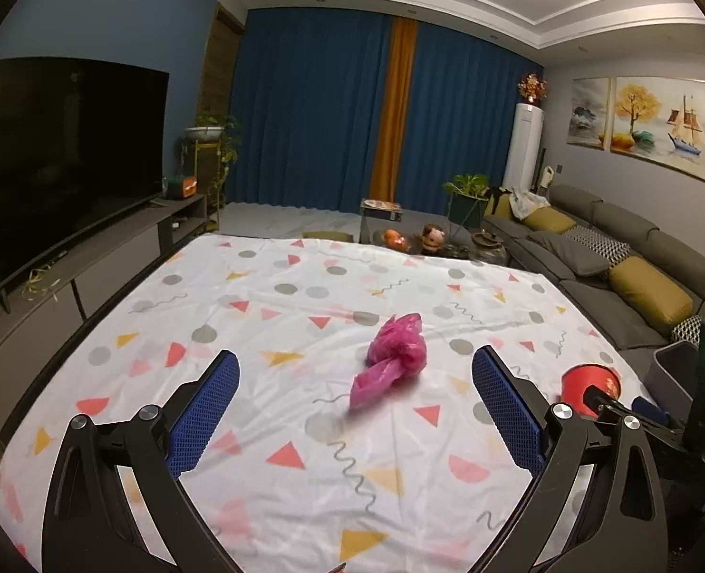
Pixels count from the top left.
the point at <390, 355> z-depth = 263 millimetres.
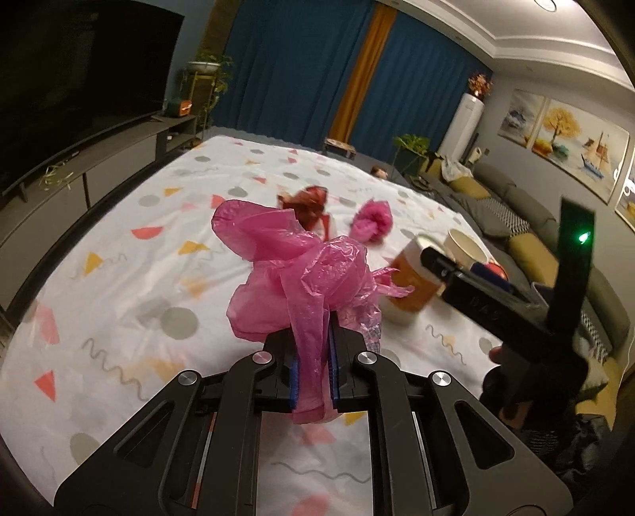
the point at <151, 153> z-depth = 1202 millimetres.
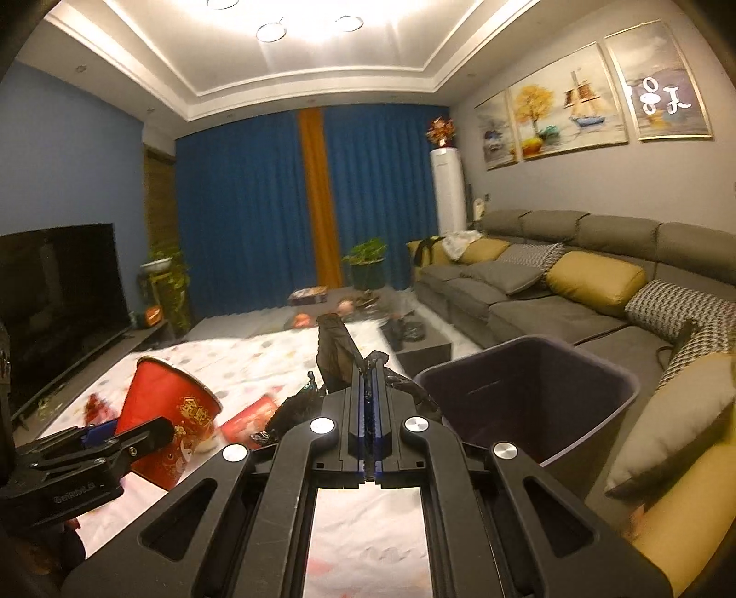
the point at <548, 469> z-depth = 171 millimetres.
